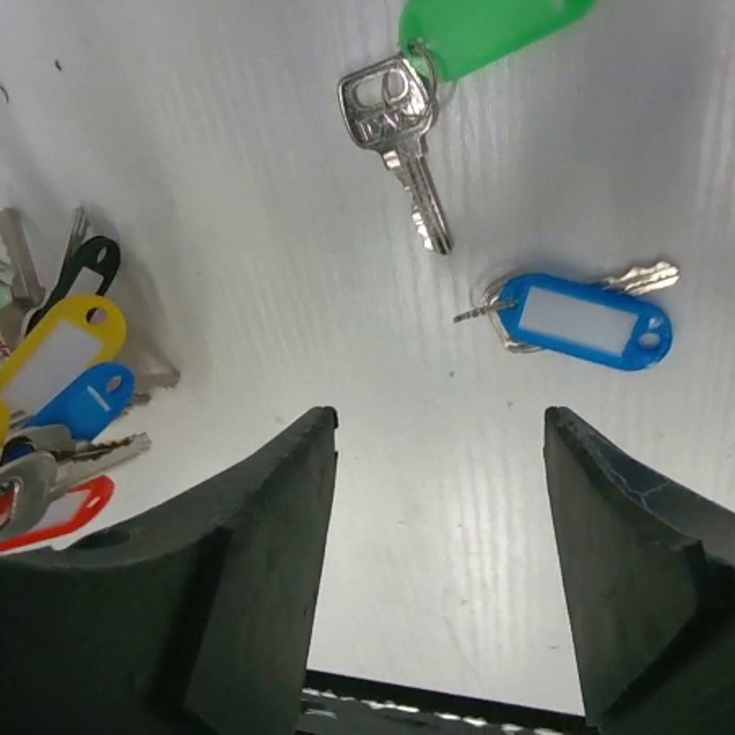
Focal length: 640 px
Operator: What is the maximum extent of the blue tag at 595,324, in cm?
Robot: Around 4.8cm.
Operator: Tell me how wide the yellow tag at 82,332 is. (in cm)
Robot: Around 1.7cm.
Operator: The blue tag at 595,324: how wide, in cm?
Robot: Around 2.2cm.
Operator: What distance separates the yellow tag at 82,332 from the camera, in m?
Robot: Around 0.185m.
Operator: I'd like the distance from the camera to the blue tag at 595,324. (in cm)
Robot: Around 17.7cm.
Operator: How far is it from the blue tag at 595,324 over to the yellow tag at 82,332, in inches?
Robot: Around 5.9in.
